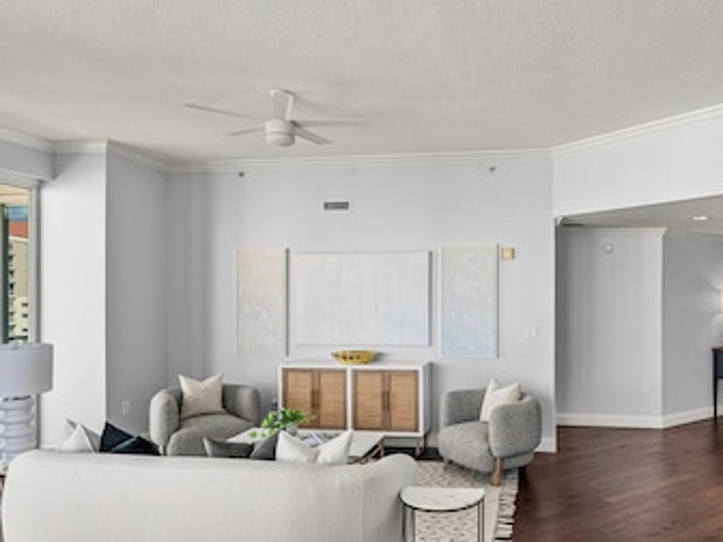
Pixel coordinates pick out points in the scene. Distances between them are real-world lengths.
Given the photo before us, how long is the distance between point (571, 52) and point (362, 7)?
1219 mm

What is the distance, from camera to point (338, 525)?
2.79 meters

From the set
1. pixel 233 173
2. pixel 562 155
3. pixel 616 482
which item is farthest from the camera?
pixel 233 173

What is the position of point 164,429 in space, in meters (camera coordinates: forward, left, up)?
(5.50, 1.60, -1.34)

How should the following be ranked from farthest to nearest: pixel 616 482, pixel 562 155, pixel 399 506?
pixel 562 155 → pixel 616 482 → pixel 399 506

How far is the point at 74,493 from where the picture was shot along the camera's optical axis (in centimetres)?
306

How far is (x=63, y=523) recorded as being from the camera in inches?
121

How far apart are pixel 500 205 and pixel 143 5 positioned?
3598mm

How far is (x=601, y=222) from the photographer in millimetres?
5879

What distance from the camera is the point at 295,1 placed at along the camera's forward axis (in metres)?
3.02

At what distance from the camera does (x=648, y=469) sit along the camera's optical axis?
4.88 meters

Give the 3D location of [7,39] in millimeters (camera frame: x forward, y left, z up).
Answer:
(3723, 1824, 1212)

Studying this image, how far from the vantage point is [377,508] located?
2.90 meters

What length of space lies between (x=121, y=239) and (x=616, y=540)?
195 inches

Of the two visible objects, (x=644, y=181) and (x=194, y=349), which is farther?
(x=194, y=349)

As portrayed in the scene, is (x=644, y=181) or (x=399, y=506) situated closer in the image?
(x=399, y=506)

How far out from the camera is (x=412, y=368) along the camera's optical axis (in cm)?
566

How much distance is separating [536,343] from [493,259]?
2.95ft

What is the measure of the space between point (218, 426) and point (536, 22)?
4.15 metres

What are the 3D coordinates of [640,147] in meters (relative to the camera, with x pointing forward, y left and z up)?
(4.83, -2.28, 1.01)

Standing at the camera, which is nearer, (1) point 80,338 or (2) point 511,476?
(2) point 511,476

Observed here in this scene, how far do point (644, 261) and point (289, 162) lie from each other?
3923 mm

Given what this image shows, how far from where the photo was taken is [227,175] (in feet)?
22.0
